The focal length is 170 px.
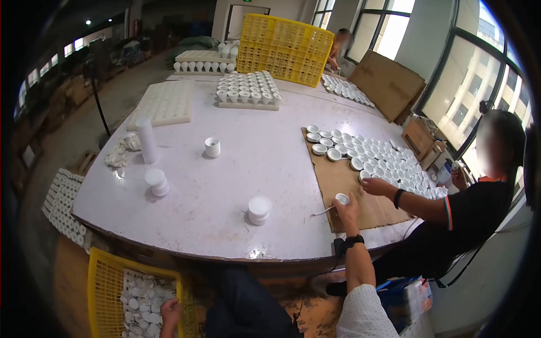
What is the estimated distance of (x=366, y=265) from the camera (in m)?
0.356

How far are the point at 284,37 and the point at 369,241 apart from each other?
1611mm

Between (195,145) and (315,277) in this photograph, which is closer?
(195,145)

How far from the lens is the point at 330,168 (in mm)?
770

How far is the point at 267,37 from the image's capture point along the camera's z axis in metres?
1.208

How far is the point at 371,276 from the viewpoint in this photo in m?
0.327

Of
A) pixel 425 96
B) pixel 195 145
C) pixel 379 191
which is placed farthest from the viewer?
pixel 425 96

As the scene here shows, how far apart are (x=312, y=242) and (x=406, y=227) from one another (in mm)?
551

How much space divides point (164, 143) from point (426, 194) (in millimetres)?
1533

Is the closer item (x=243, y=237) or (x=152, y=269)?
(x=243, y=237)

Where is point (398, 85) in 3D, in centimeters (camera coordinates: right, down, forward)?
(145.9, -94.6, 148.4)

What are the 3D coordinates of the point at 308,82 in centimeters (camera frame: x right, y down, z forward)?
(33.4, -81.7, 152.1)

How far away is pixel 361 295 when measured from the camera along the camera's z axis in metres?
0.260

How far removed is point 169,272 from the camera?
22.48 inches

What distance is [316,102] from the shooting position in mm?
1304

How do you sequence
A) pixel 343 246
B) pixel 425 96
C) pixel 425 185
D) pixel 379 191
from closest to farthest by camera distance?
1. pixel 343 246
2. pixel 379 191
3. pixel 425 185
4. pixel 425 96

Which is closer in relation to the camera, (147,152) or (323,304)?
(147,152)

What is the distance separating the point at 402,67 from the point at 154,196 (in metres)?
2.486

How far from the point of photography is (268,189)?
24.47 inches

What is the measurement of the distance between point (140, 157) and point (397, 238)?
1.180 meters

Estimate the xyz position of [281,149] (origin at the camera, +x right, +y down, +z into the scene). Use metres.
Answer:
(0.031, -0.079, 0.800)

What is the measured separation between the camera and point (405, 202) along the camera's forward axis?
468 mm

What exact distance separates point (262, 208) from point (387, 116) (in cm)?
176.0
